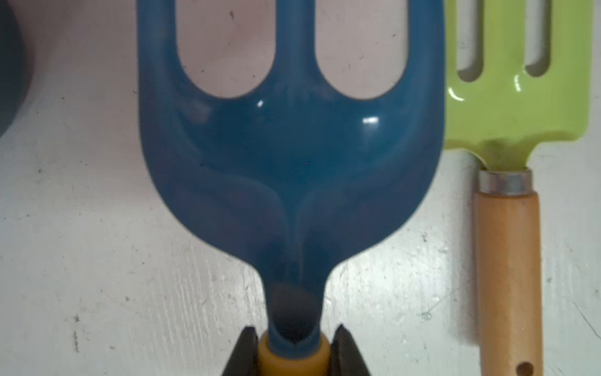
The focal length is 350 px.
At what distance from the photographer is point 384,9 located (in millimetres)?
136

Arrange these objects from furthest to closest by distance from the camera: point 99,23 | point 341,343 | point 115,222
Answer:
point 115,222 > point 99,23 > point 341,343

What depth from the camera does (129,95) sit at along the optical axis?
0.463 ft

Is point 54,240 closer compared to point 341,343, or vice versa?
point 341,343

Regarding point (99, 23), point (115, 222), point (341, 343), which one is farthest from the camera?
point (115, 222)

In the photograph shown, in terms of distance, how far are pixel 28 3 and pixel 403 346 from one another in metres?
0.21

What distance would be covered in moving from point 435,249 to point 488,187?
0.04 meters

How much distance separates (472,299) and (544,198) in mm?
53

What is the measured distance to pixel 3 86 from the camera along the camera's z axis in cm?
12.4

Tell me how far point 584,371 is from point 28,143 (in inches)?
10.75

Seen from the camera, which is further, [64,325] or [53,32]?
[64,325]

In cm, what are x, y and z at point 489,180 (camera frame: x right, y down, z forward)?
(7.6, -0.3, 14.5)

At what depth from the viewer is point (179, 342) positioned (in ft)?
0.56

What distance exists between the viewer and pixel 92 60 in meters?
0.14

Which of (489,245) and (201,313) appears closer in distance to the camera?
(489,245)

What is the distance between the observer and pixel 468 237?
163 millimetres

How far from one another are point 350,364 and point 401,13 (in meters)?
0.12

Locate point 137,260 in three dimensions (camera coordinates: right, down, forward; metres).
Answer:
(-0.073, 0.030, 0.160)

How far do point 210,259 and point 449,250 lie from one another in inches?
4.24

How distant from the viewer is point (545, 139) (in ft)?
0.48

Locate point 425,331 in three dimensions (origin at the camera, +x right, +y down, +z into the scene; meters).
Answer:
(0.058, 0.062, 0.174)

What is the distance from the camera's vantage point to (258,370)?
0.09 metres

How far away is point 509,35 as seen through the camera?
0.14 m
